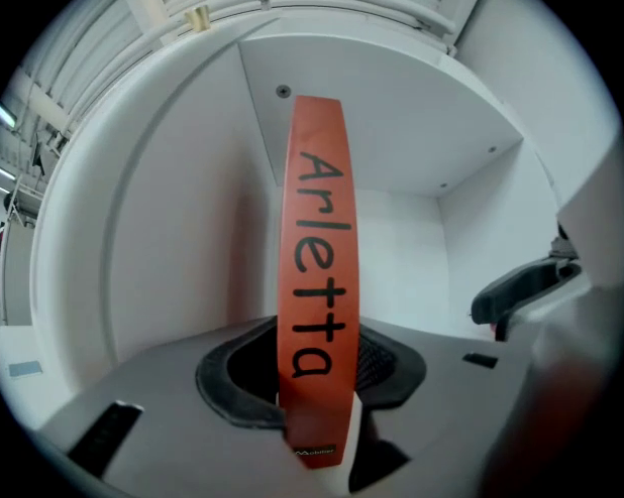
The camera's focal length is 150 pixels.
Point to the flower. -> There isn't a flower in this view.
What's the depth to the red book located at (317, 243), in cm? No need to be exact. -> 9 centimetres
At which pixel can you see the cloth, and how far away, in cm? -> I'd need a view that shows the cloth, and this one doesn't.
